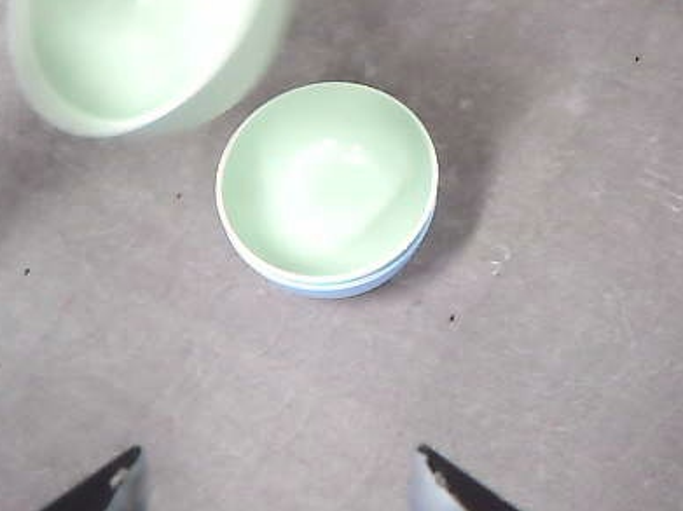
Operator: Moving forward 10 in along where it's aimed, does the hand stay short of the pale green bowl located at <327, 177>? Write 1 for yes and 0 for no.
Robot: 1
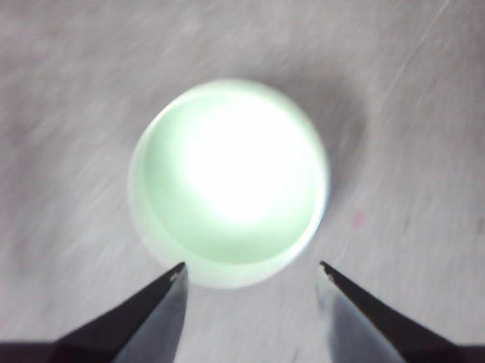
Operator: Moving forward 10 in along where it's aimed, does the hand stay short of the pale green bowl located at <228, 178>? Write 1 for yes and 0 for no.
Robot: 0
